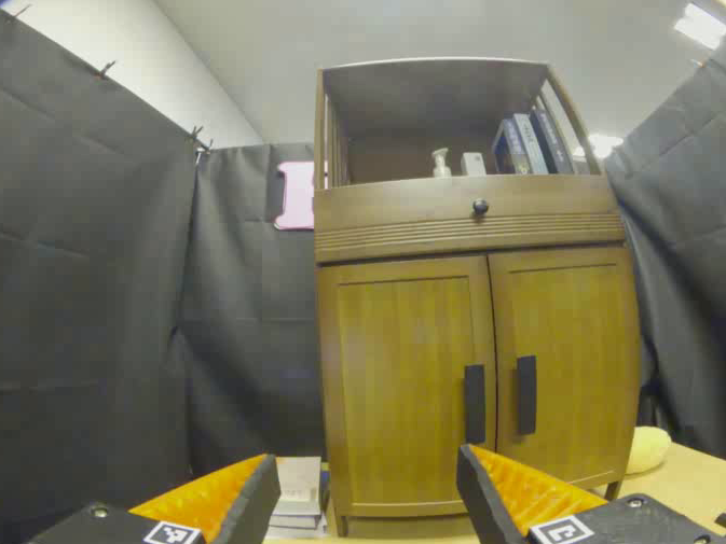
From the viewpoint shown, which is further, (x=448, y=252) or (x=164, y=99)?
(x=164, y=99)

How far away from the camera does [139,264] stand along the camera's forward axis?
3.274 ft

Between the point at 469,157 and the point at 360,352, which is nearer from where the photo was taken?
the point at 360,352

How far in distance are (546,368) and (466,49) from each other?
8.483 ft

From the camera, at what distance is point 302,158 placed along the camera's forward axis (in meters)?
1.456

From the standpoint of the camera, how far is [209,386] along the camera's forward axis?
1.090 meters

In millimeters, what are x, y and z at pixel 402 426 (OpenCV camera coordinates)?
(67, 292, 522)

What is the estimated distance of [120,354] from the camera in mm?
826

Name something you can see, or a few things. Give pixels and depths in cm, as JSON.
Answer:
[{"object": "double-door shoe cabinet", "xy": [474, 326], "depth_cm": 54.1}, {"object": "pump bottle", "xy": [441, 163], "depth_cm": 91.6}, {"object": "small round knob", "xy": [479, 207], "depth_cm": 58.4}]

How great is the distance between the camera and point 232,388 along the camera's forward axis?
1.102m

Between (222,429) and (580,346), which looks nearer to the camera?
(580,346)

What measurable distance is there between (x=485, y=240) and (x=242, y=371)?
962mm

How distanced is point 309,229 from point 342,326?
32.13 inches

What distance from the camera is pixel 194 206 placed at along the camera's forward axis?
4.284 feet

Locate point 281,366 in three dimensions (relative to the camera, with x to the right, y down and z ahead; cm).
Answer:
(-28.8, 37.6, 114.1)

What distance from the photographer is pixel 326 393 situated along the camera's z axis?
549mm

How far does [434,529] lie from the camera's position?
0.516m

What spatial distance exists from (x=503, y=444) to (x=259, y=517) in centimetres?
50.6
